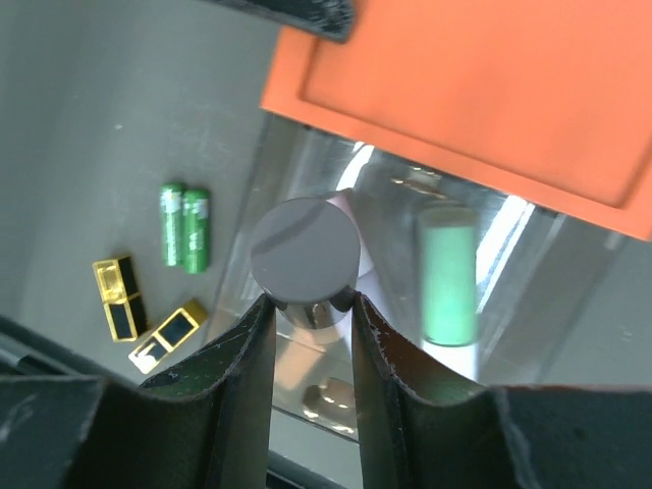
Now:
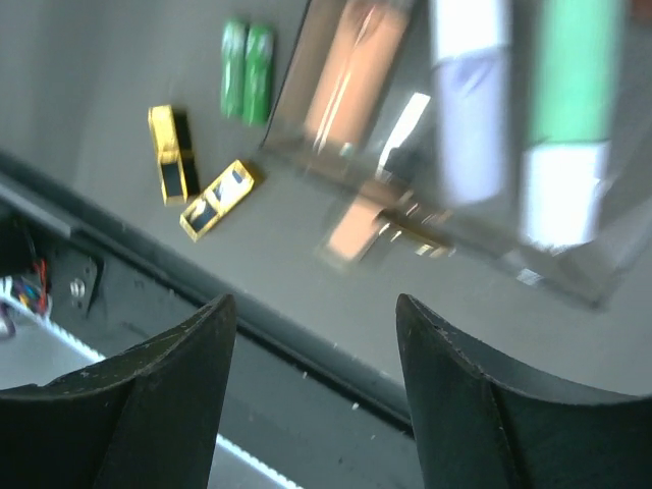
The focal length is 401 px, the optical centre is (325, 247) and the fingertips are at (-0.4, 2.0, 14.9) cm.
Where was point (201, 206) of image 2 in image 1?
[151, 344]
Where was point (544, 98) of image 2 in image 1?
[426, 310]
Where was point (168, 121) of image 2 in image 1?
[114, 272]
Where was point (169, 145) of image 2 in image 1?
[116, 290]
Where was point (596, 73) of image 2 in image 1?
[463, 293]
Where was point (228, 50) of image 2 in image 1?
[167, 212]
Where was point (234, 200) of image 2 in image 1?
[183, 339]
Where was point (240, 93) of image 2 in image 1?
[181, 248]
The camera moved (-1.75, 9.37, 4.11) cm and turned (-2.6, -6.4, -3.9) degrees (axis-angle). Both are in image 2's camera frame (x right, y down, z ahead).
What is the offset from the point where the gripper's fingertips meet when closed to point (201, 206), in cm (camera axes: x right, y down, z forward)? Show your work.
Same point in image 1: (151, 344)
Lens distortion: small
Corrected for the turn = (151, 344) rotated by (2.6, 6.4, 3.9) degrees = (198, 311)
Disparity in y = 311 - 206 = 105 px
Pixels from centre = 311 - 247 = 64 px
Depth = (focal length * move down - pixels from centre * move ahead) / disparity = (401 * 9.37 - 64 * 4.11) / 105 = (3757.37 - 263.04) / 105 = 3494.33 / 105 = 33.3 cm
Right of the camera = (x - centre x) * depth / focal length = (201 - 325) * 33.3 / 401 = -10.3 cm
Down from the camera = (y - centre y) * depth / focal length = (206 - 247) * 33.3 / 401 = -3.4 cm
From the fingertips = (right, down, depth) - fingertips = (-10.3, -3.4, 33.3) - (-0.4, 2.0, 14.9) = (-9.9, -5.4, 18.4) cm
Between the fingers? no
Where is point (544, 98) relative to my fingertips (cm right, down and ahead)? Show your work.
Same point in image 1: (426, 310)
Lens distortion: small
Corrected for the turn = (426, 310) rotated by (2.6, 6.4, 3.9) degrees = (470, 302)
Disparity in y = 302 - 98 = 204 px
Pixels from centre = 302 - 247 = 55 px
Depth = (focal length * move down - pixels from centre * move ahead) / disparity = (401 * 9.37 - 55 * 4.11) / 204 = (3757.37 - 226.05) / 204 = 3531.32 / 204 = 17.3 cm
Right of the camera: about 9.6 cm
Down from the camera: about -6.6 cm
From the fingertips = (right, down, depth) - fingertips = (9.6, -6.6, 17.3) - (-0.4, 2.0, 14.9) = (10.0, -8.6, 2.4) cm
Between the fingers? no
